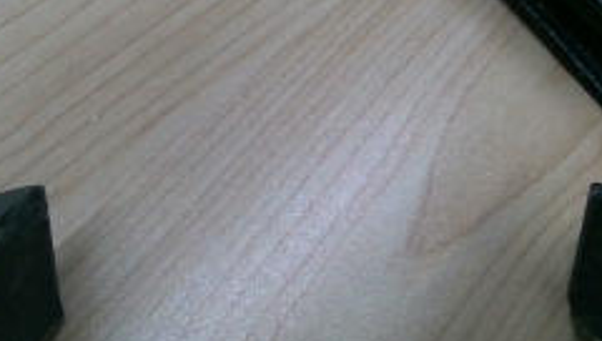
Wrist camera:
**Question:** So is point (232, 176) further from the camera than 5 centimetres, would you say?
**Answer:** yes

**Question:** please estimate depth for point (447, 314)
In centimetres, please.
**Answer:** 9.6 centimetres

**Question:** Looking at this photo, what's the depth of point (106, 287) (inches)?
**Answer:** 3.7 inches

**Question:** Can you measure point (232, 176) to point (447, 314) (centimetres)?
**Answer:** 4.7 centimetres

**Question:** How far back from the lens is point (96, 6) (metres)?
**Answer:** 0.124 metres

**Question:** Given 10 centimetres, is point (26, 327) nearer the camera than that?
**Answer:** yes

